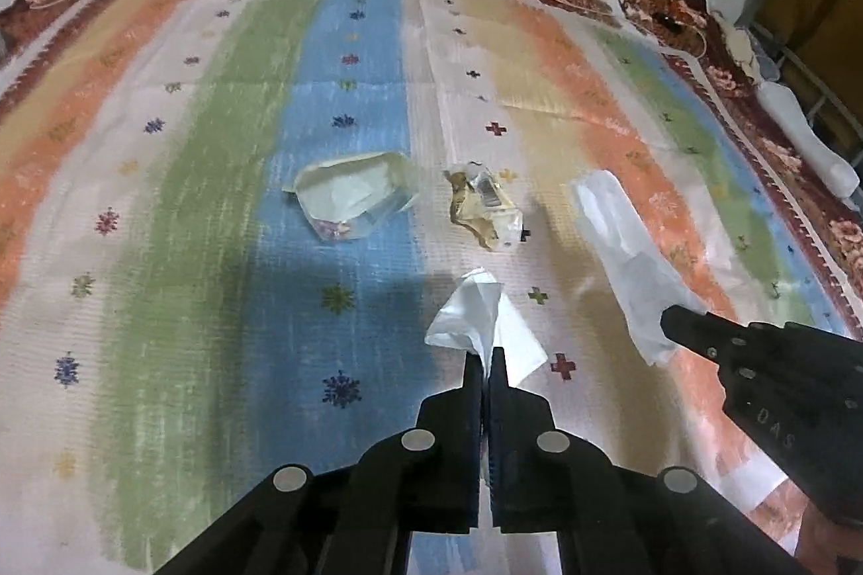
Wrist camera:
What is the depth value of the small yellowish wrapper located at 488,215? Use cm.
29.7
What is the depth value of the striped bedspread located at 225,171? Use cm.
26.4
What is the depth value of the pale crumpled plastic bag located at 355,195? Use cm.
26.5
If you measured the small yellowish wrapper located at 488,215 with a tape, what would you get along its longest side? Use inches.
2.8
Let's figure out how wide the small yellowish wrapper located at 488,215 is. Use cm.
4.9
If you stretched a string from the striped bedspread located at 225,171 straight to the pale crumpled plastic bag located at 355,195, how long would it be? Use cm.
11.6
